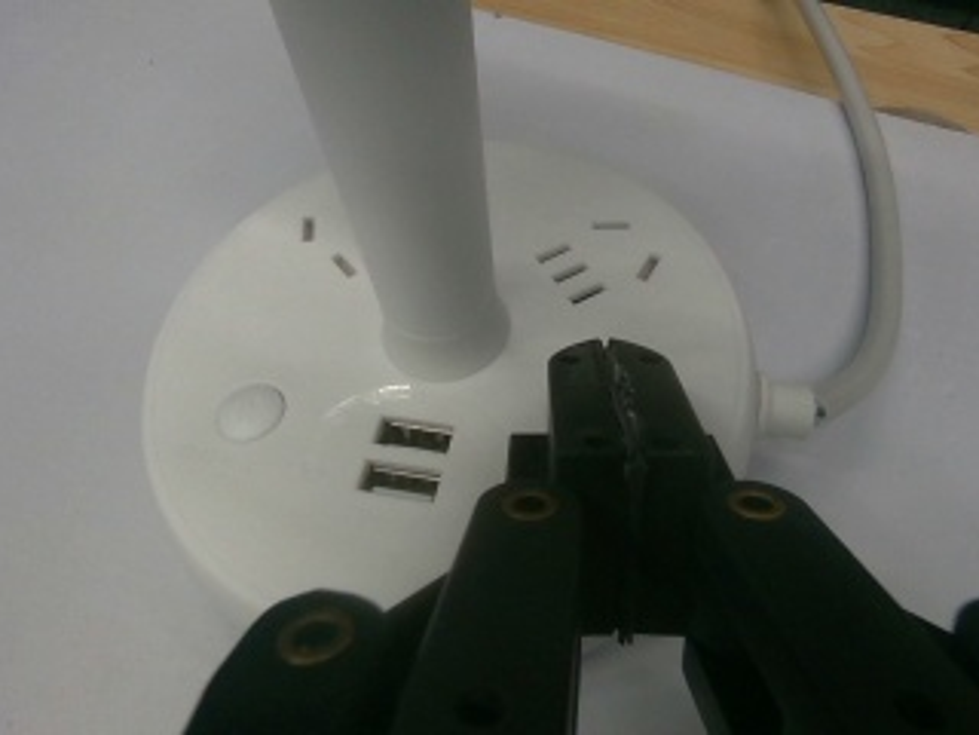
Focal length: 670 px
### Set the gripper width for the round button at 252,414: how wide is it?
Around 1.2 centimeters, I'd say.

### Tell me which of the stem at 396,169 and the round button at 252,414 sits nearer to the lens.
Looks like the stem.

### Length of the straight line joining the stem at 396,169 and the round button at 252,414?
About 5.8 centimeters.

